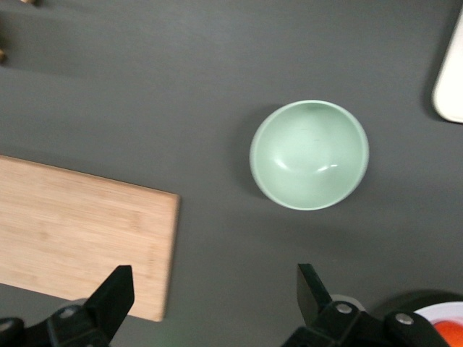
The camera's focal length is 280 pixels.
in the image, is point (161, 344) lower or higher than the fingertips lower
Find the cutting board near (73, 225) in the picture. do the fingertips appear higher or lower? lower
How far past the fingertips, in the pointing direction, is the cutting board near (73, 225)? 27.9 centimeters
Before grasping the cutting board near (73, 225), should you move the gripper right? no
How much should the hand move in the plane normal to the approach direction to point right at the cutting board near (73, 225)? 24.7 centimeters to the left, 4.2 centimeters down
